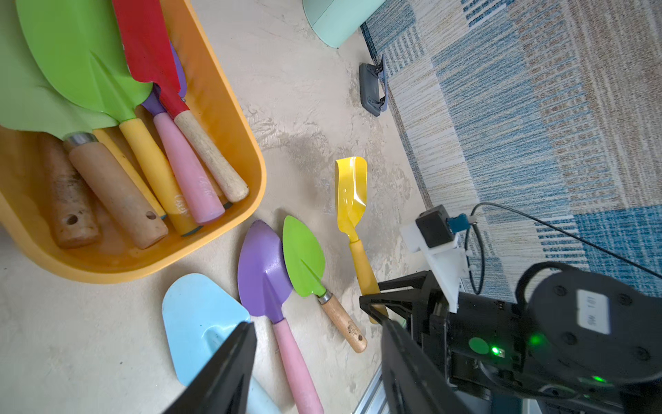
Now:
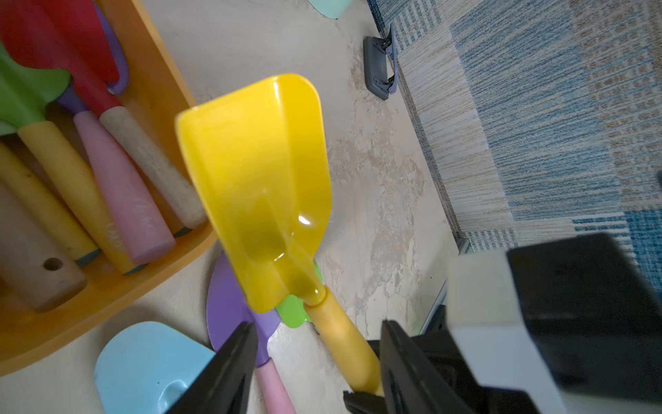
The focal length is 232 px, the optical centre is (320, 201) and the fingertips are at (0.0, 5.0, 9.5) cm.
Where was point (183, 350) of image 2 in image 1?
[220, 301]
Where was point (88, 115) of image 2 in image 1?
[166, 115]
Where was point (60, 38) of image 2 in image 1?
[151, 61]
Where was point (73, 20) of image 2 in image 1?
[157, 48]
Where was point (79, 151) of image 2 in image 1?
[157, 141]
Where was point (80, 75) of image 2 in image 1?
[163, 87]
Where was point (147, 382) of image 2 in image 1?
[195, 321]
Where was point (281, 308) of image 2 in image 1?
[294, 277]
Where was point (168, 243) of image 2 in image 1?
[220, 210]
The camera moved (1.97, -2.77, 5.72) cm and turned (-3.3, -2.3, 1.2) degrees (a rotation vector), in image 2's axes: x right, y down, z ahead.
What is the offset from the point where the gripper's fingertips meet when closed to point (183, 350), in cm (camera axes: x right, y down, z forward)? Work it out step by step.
Same point in image 1: (220, 301)
Lens distortion: small
With the camera's turn undone = (220, 301) rotated by (3.3, 2.3, -1.2) degrees = (235, 286)
Shift in y = 286 - 350 = -64 px
Pixels from centre = 286 - 201 = 85 px
Depth = (focal length * move down - pixels from centre * move ahead) / shift = (232 * (-2.77) - 85 * 5.72) / (-64) = (-642.64 - 486.2) / (-64) = -1128.84 / (-64) = 17.6 cm
Right of the camera ≈ -10.3 cm
Down from the camera ≈ 10.6 cm
From the fingertips = (right, down, depth) - fingertips = (-10.3, 10.6, 17.6) - (0.0, 5.0, 9.5) = (-10.3, 5.6, 8.1) cm
Would the fingertips close on that exact spot? no
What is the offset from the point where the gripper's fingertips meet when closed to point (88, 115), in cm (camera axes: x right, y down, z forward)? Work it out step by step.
Same point in image 1: (166, 115)
Lens distortion: small
With the camera's turn undone = (166, 115) rotated by (3.3, 2.3, -1.2) degrees = (174, 105)
Shift in x = 174 - 88 = 86 px
Pixels from centre = 174 - 320 = -146 px
Depth = (focal length * move right - pixels from centre * move ahead) / shift = (232 * 1.97 - (-146) * 5.72) / 86 = (457.04 - (-835.12)) / 86 = 1292.16 / 86 = 15.0 cm
Right of the camera ≈ -15.0 cm
Down from the camera ≈ -5.2 cm
From the fingertips = (right, down, depth) - fingertips = (-15.0, -5.2, 15.0) - (0.0, 5.0, 9.5) = (-15.0, -10.2, 5.5) cm
Would the fingertips close on that exact spot? no
